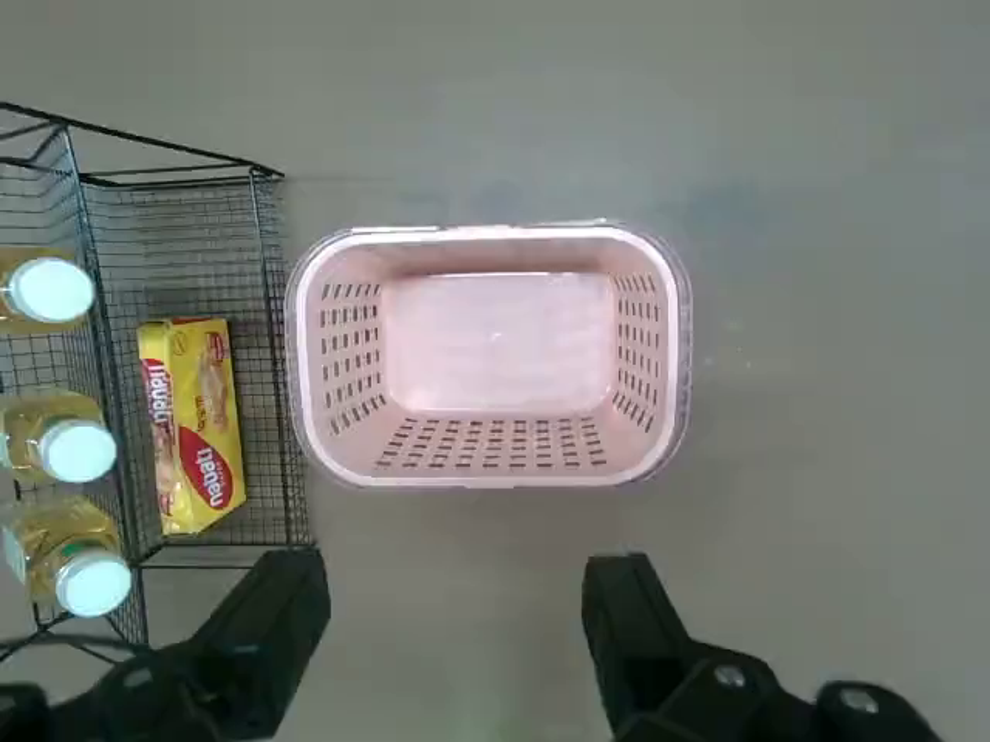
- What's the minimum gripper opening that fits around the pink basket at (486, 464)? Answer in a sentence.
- The physical width of the pink basket at (486, 464) comes out to 0.198 m.
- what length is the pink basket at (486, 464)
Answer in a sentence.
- The longest side of the pink basket at (486, 464) is approximately 0.299 m.
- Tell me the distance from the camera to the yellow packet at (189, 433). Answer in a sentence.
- Relative to the camera, the yellow packet at (189, 433) sits at a depth of 0.564 m.
